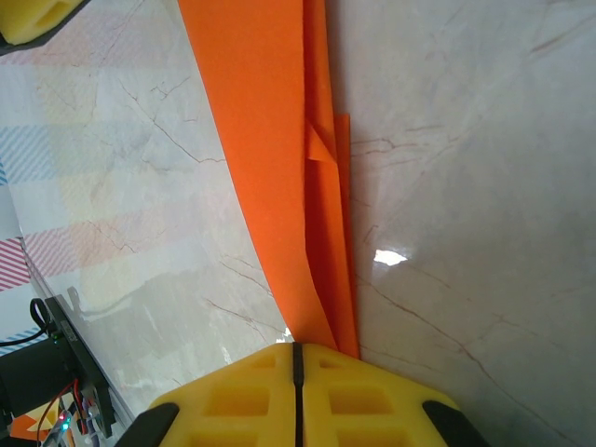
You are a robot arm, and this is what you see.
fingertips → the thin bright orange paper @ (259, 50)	74 mm
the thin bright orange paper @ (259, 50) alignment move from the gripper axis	left by 9 mm, then up by 72 mm
